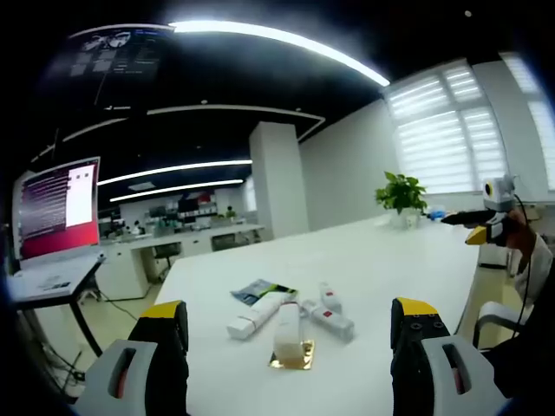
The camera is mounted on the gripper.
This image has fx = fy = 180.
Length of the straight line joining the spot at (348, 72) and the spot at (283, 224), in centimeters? They're about 268 cm apart.
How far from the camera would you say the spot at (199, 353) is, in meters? Its depth is about 0.23 m.
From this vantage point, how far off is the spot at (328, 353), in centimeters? 22 cm, roughly.
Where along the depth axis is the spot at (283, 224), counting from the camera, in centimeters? Maybe 310 cm.
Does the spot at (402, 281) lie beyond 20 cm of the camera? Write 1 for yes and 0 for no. 1
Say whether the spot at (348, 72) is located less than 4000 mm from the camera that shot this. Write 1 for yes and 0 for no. 1
